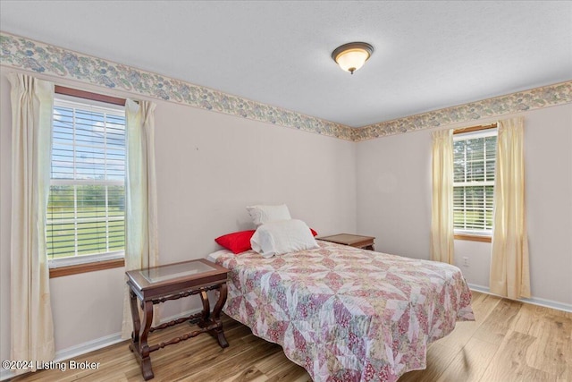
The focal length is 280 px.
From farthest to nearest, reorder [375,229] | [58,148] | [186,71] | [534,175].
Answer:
[375,229]
[534,175]
[186,71]
[58,148]

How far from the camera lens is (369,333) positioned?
1503mm

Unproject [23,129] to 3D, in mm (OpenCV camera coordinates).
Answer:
(-1912, -449, 2035)

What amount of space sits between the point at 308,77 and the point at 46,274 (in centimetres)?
279

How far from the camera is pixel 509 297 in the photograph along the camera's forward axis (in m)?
3.25

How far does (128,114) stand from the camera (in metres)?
2.53

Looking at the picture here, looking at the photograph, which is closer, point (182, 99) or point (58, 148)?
point (58, 148)

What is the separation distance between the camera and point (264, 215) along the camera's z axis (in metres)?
3.24

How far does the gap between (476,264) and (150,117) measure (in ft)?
13.8

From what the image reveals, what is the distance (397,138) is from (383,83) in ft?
5.31

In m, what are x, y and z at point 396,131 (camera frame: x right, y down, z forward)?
(1.74, -0.94, 4.40)

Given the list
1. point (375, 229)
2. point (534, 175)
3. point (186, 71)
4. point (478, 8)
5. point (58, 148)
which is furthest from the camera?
point (375, 229)

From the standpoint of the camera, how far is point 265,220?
3.22 meters

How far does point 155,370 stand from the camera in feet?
6.78

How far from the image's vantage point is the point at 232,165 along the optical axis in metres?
3.31

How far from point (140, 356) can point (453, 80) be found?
3.76 metres

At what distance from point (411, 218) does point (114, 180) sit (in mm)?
3891

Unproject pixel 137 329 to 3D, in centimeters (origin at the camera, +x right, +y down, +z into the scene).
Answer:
(-119, 110, 223)

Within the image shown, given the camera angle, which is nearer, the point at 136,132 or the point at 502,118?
the point at 136,132

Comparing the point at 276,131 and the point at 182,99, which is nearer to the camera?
the point at 182,99

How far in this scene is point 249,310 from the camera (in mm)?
2354

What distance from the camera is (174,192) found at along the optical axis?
112 inches

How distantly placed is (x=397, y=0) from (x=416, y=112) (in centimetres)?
260
